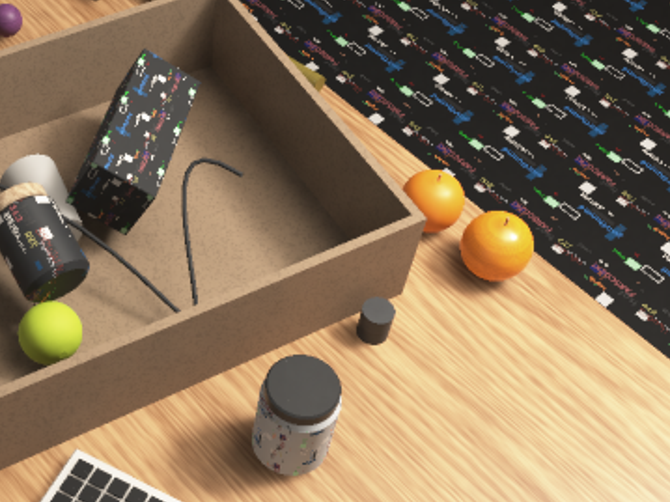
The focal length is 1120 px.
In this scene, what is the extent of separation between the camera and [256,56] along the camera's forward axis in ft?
4.13

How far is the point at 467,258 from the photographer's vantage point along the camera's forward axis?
119.2 cm

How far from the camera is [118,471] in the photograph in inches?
39.18

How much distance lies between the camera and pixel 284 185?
126.1 cm

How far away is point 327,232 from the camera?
1.23 metres

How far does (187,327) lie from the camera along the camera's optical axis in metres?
0.99

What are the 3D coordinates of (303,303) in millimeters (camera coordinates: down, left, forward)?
(50, 30, 1085)

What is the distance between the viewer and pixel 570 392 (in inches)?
45.01

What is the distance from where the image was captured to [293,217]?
1233 mm

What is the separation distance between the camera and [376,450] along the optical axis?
1.07 m
